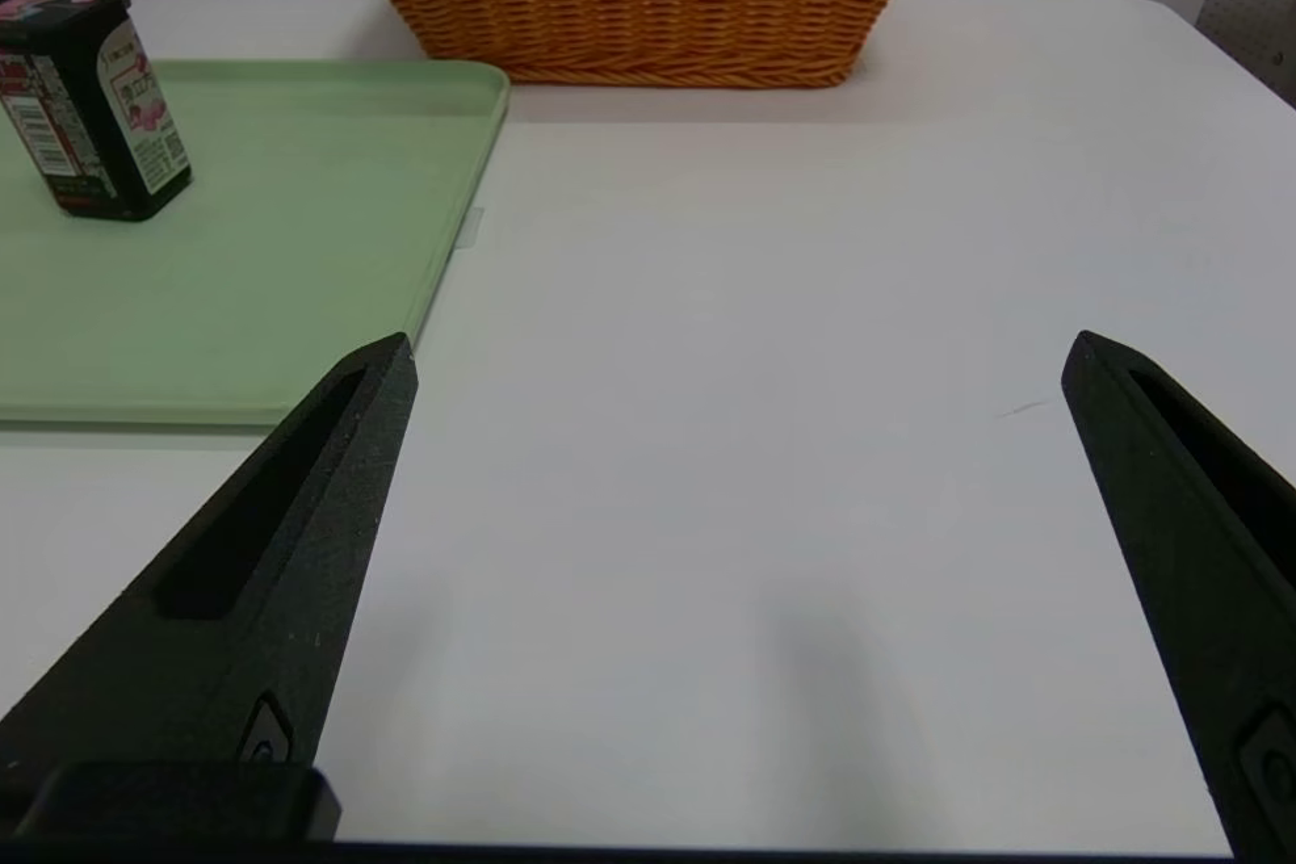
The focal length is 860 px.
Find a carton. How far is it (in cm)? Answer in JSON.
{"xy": [80, 103], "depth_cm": 31.6}
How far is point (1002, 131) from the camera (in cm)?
41.9
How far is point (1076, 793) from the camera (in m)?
0.181
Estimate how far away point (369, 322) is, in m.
0.302
